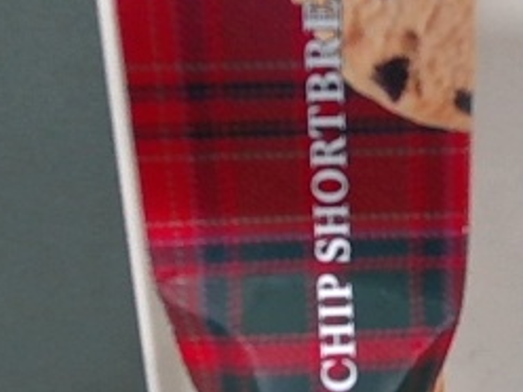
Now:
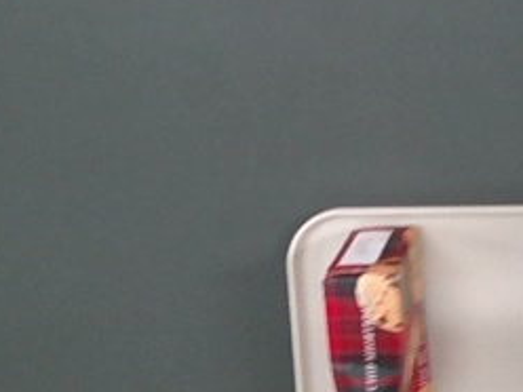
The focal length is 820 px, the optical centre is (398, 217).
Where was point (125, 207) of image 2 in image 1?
out of view
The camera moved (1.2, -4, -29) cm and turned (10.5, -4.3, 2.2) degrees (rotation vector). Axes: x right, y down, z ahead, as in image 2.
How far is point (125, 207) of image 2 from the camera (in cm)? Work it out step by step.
Match in image 1: out of view, so can't triangulate
Depth by eye: about 48.1 cm
